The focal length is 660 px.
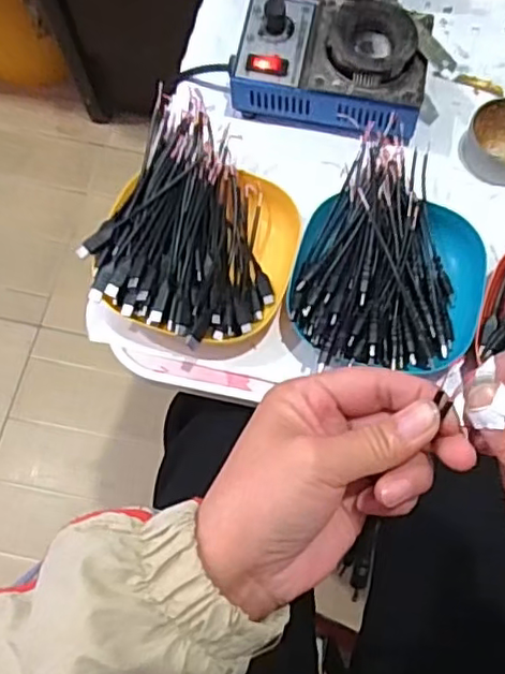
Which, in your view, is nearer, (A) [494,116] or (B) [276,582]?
(B) [276,582]

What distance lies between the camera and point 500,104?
21.77 inches

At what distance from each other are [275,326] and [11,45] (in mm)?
978

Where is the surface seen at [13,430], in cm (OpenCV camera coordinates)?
(-35.9, 14.6, 103.1)

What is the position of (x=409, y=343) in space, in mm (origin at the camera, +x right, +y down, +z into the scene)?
(112, 5, 464)

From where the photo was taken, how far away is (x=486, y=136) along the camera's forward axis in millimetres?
563

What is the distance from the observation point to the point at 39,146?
1.23 metres

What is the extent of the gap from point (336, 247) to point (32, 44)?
962mm

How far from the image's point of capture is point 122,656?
24.3cm

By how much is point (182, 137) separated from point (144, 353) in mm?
161

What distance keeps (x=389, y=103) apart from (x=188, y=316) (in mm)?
235

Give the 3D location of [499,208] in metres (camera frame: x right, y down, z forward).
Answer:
(0.200, -0.102, 0.535)

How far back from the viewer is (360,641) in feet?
1.71

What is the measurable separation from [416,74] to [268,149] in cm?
13.1

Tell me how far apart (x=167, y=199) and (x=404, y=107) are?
19.9 centimetres

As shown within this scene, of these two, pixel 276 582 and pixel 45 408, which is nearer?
pixel 276 582

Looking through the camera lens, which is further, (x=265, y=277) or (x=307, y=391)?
(x=265, y=277)

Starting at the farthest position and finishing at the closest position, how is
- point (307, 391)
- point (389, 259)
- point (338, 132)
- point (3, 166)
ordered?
point (3, 166) → point (338, 132) → point (389, 259) → point (307, 391)

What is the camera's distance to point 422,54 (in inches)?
21.51

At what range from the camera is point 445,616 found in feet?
1.41

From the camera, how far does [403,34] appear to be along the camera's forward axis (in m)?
0.55

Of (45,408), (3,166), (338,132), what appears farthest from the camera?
(3,166)

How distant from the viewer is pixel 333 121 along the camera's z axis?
546 mm
